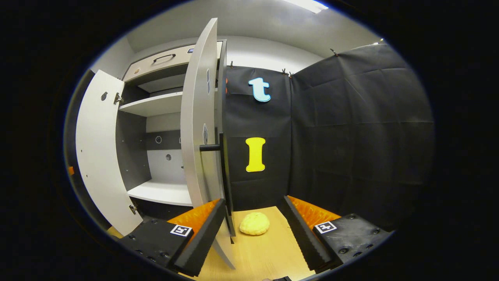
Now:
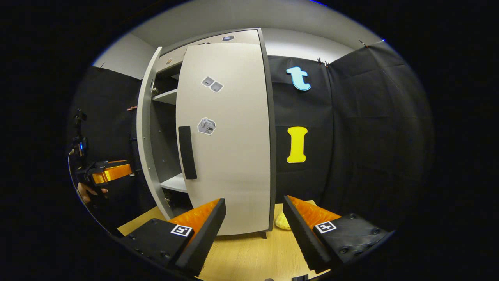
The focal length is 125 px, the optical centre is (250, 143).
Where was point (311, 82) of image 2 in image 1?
[271, 94]
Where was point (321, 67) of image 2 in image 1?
[285, 78]
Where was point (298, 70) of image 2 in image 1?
[260, 82]
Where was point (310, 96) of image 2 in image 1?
[269, 107]
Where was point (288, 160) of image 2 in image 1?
[247, 169]
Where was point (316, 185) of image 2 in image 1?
[277, 192]
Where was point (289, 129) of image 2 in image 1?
[247, 140]
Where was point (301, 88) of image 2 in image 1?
[261, 99]
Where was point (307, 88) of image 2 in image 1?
[266, 99]
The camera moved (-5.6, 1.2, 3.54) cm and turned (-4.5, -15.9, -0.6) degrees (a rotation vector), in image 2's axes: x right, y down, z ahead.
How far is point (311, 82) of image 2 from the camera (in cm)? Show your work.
Same point in image 1: (271, 94)
Lens distortion: too large to triangulate
Depth: about 86.8 cm
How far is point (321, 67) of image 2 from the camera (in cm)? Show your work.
Same point in image 1: (285, 78)
Lens distortion: too large to triangulate
Depth: about 83.5 cm
